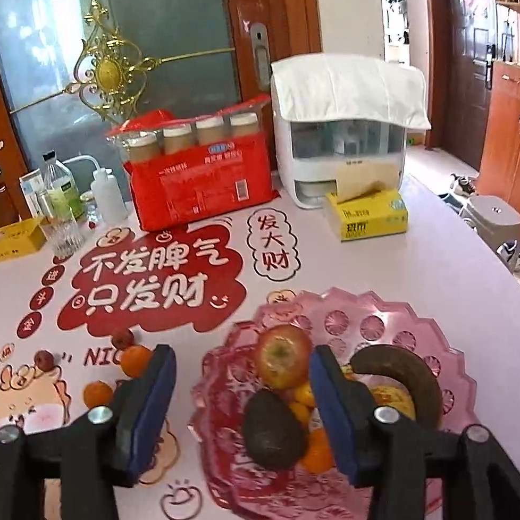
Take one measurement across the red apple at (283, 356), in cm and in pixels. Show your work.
True span ≈ 6.3 cm
Opposite edges: (276, 326), (292, 387)
Span in pixels = √((292 - 276)² + (387 - 326)²) = 63 px
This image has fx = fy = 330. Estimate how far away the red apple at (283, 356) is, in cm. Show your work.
Distance = focal length · true span / span in pixels = 330 · 6.3 / 63 = 33.0 cm
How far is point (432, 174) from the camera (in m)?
2.271
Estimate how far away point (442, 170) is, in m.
2.331
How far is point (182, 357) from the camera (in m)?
0.405
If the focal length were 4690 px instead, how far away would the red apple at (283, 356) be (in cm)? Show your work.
Distance = focal length · true span / span in pixels = 4690 · 6.3 / 63 = 469.0 cm
